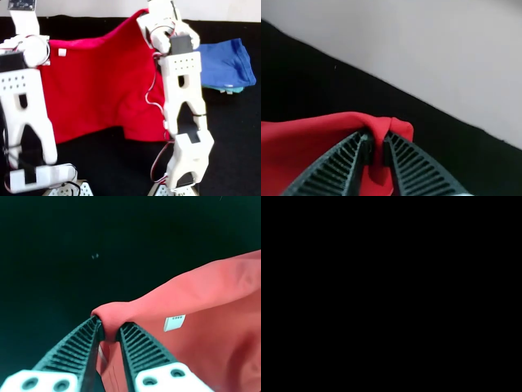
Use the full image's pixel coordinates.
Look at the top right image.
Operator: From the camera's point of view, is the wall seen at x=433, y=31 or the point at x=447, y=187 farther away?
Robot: The wall seen at x=433, y=31.
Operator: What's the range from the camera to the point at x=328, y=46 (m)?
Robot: 0.408 m.
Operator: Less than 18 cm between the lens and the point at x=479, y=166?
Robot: No.
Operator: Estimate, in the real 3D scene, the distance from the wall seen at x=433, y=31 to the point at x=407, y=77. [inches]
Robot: 3.6 in.
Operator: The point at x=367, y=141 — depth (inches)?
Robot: 4.9 in.
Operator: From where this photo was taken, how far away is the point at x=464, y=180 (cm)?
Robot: 36.8 cm.
